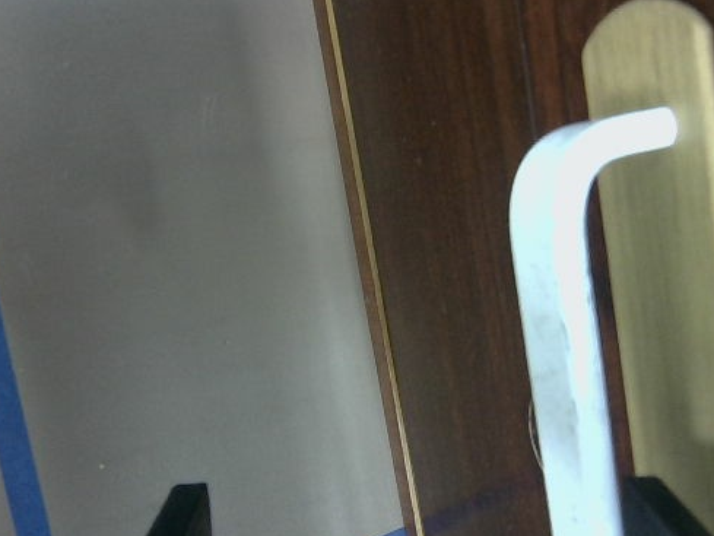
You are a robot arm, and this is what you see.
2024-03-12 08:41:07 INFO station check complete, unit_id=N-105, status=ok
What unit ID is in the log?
The unit ID in the log is N-105.
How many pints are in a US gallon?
There are 8 US pints in a US gallon.
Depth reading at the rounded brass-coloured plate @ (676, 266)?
5.2 inches
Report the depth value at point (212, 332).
9.9 inches
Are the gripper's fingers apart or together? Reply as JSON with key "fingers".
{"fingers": "apart"}
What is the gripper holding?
Nothing
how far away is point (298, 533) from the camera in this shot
10.7 inches
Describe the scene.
A close view shows dark wood with a pale bent-bar handle in front of a brass-coloured plate on the right. On the left is a smooth grey panel with a strip of blue at its edge. Dark gripper fingertips show at the bottom.
